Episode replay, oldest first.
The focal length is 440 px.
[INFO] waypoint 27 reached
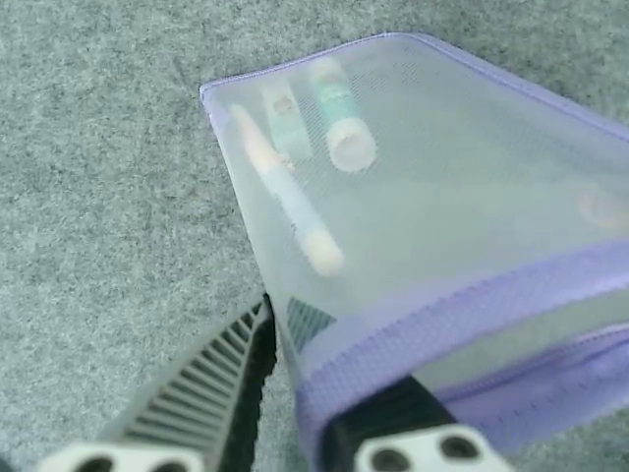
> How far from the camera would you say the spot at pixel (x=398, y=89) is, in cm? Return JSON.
{"result_cm": 22.5}
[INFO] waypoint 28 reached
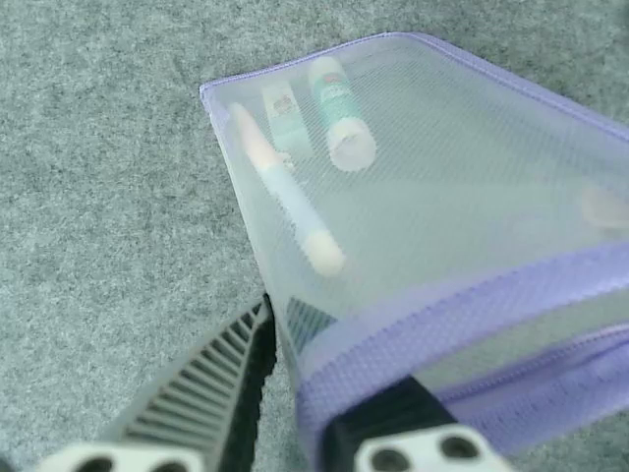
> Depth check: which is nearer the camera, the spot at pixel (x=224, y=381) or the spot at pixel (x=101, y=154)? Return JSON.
{"result": "spot at pixel (x=224, y=381)"}
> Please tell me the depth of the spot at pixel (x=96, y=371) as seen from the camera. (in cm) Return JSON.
{"result_cm": 25.5}
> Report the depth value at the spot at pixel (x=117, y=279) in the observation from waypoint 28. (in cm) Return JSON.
{"result_cm": 25.4}
